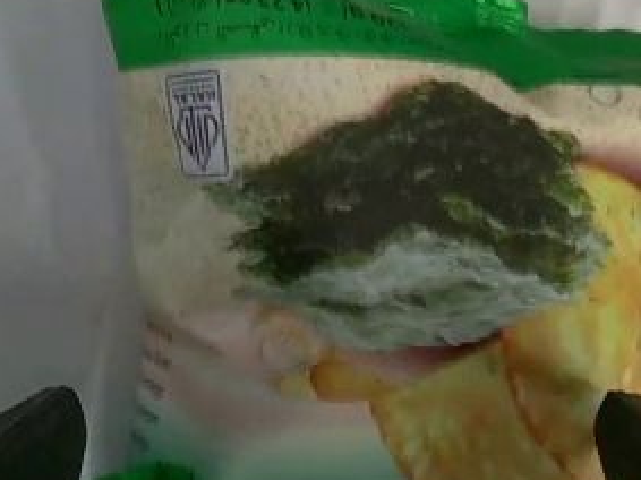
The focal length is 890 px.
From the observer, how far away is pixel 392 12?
6.27 inches

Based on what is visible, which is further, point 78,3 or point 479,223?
point 78,3

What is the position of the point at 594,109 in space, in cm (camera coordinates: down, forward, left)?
(-2.5, 16.9, -5.3)

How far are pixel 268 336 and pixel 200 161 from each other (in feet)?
0.103

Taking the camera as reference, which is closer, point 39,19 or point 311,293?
point 311,293

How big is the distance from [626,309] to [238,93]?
81mm

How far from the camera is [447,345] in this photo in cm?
14.9

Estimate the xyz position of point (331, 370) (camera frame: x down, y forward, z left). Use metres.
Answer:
(0.022, 0.149, -0.002)

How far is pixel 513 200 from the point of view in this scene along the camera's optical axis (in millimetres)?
153

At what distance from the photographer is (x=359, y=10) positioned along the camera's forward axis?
6.09 inches

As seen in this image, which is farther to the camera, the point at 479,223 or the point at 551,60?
the point at 551,60

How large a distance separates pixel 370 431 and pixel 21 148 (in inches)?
3.68

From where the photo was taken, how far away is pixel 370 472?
0.150 m

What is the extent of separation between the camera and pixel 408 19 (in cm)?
16.1

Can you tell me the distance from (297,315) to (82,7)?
8.8 centimetres

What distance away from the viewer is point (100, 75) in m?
0.194

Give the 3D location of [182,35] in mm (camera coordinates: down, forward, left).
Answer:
(-33, 147, 22)

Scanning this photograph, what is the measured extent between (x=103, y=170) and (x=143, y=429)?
0.194 feet

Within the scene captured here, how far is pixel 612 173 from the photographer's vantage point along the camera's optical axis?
165mm

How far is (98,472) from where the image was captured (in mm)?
193

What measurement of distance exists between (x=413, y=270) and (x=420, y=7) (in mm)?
65
